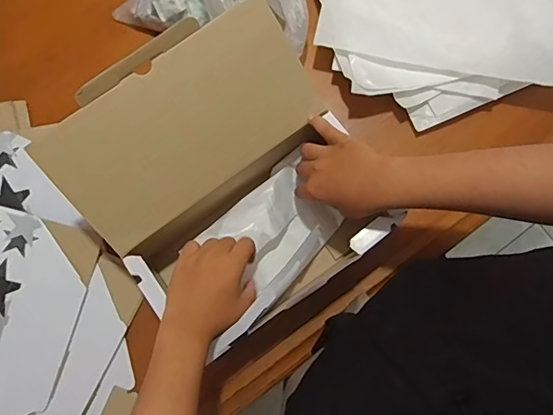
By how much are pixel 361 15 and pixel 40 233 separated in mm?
495

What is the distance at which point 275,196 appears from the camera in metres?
0.548

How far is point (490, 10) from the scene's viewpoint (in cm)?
59.9

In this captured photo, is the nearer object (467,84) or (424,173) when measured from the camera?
(424,173)

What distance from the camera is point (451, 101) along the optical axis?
578mm

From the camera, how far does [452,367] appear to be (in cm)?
39.7

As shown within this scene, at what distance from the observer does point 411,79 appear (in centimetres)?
57.2

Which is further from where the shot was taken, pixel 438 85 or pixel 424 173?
pixel 438 85

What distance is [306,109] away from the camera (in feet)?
1.593

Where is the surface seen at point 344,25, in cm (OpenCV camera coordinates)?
(8.9, -23.6, 57.7)

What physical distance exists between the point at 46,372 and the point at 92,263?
13.7 cm

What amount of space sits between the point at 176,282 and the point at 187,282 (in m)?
0.012

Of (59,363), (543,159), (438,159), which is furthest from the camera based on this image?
(59,363)

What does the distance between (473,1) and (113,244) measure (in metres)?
0.553

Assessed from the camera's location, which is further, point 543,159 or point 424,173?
point 424,173

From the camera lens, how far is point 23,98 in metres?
0.630

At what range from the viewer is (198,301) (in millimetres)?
447

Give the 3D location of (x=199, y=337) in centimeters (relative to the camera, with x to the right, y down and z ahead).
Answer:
(-7.3, 12.2, 43.0)

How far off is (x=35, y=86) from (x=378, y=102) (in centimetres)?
48.1

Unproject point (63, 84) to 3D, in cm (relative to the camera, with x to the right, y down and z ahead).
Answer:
(-30.7, -17.8, 64.5)

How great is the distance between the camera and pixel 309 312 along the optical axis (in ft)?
1.881

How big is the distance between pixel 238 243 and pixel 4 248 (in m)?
0.297

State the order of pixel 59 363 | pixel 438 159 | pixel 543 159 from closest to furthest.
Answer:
pixel 543 159 → pixel 438 159 → pixel 59 363
